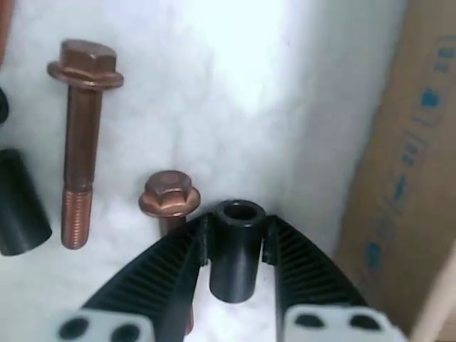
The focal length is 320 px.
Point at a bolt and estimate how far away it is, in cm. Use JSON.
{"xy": [169, 196], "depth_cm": 10.0}
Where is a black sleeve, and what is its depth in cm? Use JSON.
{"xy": [239, 252], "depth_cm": 10.8}
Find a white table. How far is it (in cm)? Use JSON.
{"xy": [235, 86], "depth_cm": 9.4}
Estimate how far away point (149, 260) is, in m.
0.097
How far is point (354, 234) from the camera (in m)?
0.101
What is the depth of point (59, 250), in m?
0.122
